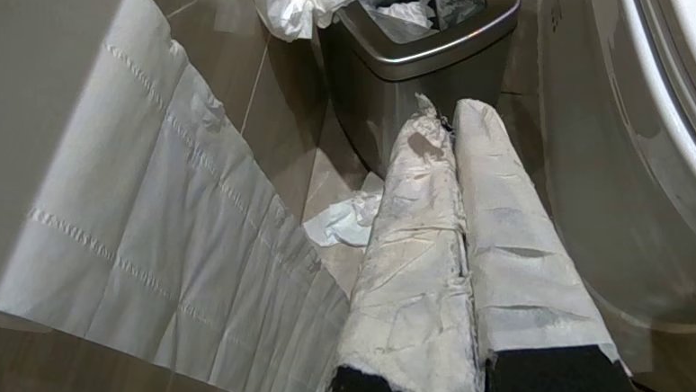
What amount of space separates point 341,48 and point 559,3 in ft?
1.202

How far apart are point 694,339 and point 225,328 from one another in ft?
1.988

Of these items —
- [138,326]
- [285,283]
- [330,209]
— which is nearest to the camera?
[138,326]

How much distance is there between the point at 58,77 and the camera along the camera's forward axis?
160mm

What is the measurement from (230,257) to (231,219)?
1.9 centimetres

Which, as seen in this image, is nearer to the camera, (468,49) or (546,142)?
(468,49)

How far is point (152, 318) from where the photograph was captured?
21.3 cm

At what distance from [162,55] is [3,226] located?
75 millimetres

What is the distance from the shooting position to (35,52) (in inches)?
6.24

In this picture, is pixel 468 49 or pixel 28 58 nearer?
pixel 28 58

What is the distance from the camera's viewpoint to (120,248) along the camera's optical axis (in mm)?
185

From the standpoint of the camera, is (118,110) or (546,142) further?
(546,142)

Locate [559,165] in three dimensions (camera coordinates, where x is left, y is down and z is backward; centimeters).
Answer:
(-28.3, -4.0, -75.2)

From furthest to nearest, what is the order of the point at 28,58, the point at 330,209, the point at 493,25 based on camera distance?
the point at 330,209
the point at 493,25
the point at 28,58

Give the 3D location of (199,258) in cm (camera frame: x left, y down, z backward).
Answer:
(5.9, 2.5, -24.3)

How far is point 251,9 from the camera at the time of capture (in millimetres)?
523

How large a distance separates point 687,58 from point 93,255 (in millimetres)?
341

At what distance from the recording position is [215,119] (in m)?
0.235

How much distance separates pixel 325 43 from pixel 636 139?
34.2 cm

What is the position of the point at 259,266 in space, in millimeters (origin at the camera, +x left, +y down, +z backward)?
(45, 36, -310)

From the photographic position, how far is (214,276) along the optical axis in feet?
0.854

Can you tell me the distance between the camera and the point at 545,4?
0.861 m

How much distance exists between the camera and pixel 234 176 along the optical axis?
26.0cm
